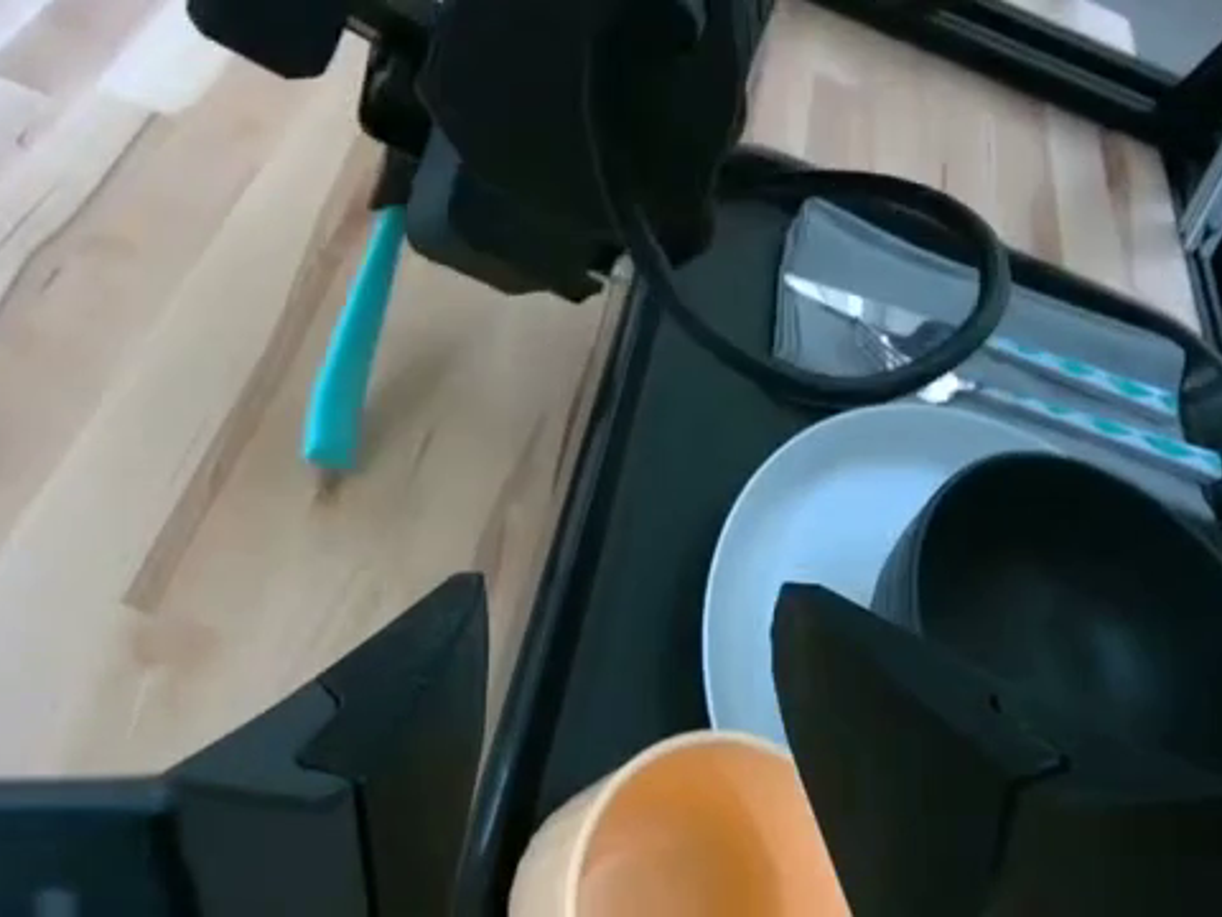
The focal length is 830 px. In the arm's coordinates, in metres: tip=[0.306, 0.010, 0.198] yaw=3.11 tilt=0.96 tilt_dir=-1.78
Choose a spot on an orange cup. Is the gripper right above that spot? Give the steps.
Orange cup: at (688, 839)
Spot straight below the gripper: (435, 850)
Error right in the picture ≈ 0.077 m
Error up in the picture ≈ 0.002 m
Picture right, in the arm's axes = (cos(yaw), sin(yaw)) = (cos(3.11), sin(3.11)) = (-1.000, 0.032)
Picture up, in the arm's axes = (-sin(yaw), cos(yaw)) = (-0.032, -1.000)
Move = error right × picture right + error up × picture up = 0.077 × (-1.000, 0.032) + 0.002 × (-0.032, -1.000) = (-0.077, 0.000) m
New position = tip + move = (0.306, 0.010) + (-0.077, 0.000) = (0.229, 0.010) m
Length of the move = √((-0.077)² + 0.000²) = 0.077 m
Lined up (within 0.02 m)? 0.077 ≥ 0.02, so no
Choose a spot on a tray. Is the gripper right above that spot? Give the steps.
Tray: at (688, 429)
Spot straight below the gripper: (435, 850)
Error right in the picture ≈ 0.097 m
Error up in the picture ≈ 0.178 m
Picture right, in the arm's axes = (cos(yaw), sin(yaw)) = (cos(3.11), sin(3.11)) = (-1.000, 0.032)
Picture up, in the arm's axes = (-sin(yaw), cos(yaw)) = (-0.032, -1.000)
Move = error right × picture right + error up × picture up = 0.097 × (-1.000, 0.032) + 0.178 × (-0.032, -1.000) = (-0.103, -0.175) m
New position = tip + move = (0.306, 0.010) + (-0.103, -0.175) = (0.203, -0.165) m
Length of the move = √((-0.103)² + (-0.175)²) = 0.203 m
Lined up (within 0.02 m)? 0.203 ≥ 0.02, so no
